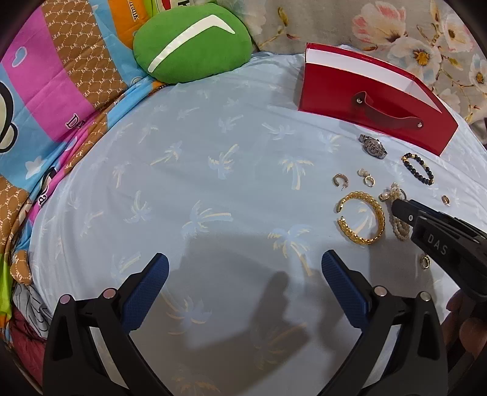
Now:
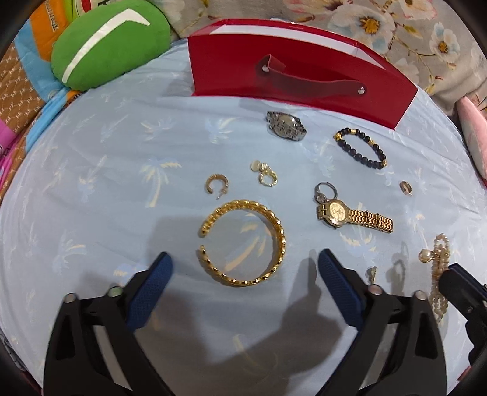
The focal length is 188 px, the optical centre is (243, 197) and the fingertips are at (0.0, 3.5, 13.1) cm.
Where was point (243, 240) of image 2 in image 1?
[360, 217]
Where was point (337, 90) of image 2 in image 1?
[404, 123]
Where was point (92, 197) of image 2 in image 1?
[232, 176]
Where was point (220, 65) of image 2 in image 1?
[326, 91]
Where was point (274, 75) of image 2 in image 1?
[365, 107]
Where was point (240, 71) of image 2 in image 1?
[339, 99]
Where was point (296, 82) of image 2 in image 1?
[380, 115]
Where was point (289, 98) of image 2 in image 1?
[371, 125]
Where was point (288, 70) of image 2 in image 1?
[375, 105]
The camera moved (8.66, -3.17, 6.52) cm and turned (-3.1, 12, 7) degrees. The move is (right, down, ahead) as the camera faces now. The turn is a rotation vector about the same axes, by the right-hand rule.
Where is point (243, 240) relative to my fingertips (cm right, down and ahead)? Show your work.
In image 1: (360, 217)
Lens distortion: too large to triangulate
Depth by eye ≈ 12.6 cm
Right of the camera = (x - centre x) × depth / focal length = (243 - 243) × 12.6 / 188 = 0.0 cm
Down from the camera = (y - centre y) × depth / focal length = (240 - 197) × 12.6 / 188 = 2.9 cm
Offset = (right, down, depth) - fingertips = (0.0, 2.9, 12.6) - (0.0, 3.5, 13.1) = (0.0, -0.6, -0.5) cm
If I closed now, would that point be between the fingertips? yes
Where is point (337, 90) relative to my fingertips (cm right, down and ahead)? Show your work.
In image 1: (404, 123)
Lens distortion: too large to triangulate
Depth by eye ≈ 17.9 cm
Right of the camera ≈ 11.3 cm
Down from the camera ≈ -13.0 cm
Offset = (right, down, depth) - fingertips = (11.3, -13.0, 17.9) - (0.0, 3.5, 13.1) = (11.3, -16.5, 4.8) cm
If I closed now, would that point be between the fingertips? no
